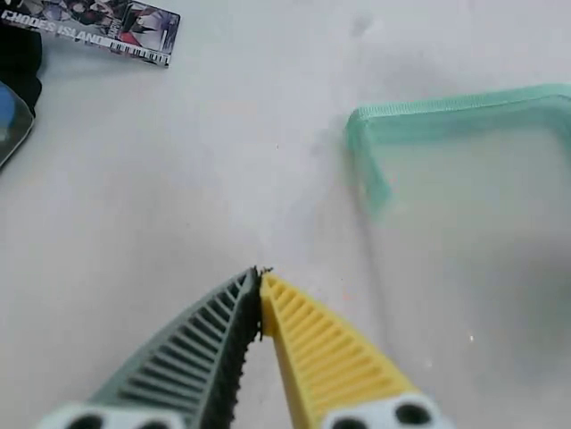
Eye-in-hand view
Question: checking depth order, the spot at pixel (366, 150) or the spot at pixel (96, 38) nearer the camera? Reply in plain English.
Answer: Closer: the spot at pixel (366, 150)

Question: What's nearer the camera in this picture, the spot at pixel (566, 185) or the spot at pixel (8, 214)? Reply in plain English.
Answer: I'd say the spot at pixel (566, 185).

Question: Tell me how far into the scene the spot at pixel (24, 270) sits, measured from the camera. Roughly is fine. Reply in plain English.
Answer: Maybe 22 centimetres.

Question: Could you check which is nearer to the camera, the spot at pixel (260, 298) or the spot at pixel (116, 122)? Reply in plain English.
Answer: The spot at pixel (260, 298), it seems.

